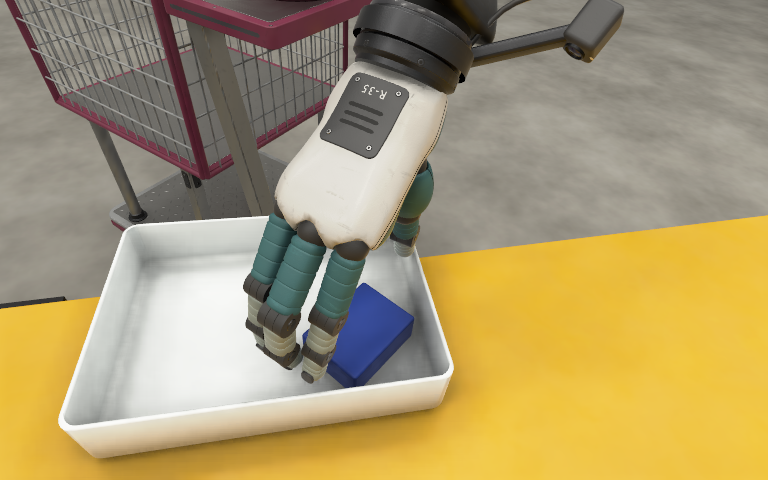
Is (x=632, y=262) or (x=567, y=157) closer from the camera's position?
(x=632, y=262)

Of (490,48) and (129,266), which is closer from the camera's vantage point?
(490,48)

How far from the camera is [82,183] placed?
1622 mm

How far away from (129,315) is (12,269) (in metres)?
1.372

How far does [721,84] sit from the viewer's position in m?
2.755

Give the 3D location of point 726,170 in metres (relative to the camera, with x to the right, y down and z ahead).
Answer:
(1.602, -0.325, 2.017)

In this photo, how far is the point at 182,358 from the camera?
302mm

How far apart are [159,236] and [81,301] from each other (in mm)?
75

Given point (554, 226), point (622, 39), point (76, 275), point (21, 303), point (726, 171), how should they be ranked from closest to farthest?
point (21, 303) → point (76, 275) → point (554, 226) → point (726, 171) → point (622, 39)

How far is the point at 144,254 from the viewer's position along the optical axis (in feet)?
1.153

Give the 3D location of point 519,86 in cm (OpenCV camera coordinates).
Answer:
(79.0, -89.5, 251.5)

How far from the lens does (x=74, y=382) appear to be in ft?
0.794

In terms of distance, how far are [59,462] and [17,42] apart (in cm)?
316.4

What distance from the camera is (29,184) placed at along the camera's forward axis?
1597mm

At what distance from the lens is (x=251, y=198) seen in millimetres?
834

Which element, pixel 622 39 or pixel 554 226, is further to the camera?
pixel 622 39

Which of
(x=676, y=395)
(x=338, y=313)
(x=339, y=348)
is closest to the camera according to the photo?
(x=338, y=313)

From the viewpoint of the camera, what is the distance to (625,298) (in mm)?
375

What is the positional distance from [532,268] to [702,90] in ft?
10.073

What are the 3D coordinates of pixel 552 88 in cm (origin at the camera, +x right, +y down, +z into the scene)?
(98.8, -88.8, 252.8)

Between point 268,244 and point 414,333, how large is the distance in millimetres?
153

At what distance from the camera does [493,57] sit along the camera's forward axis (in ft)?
0.748

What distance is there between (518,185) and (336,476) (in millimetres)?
1705
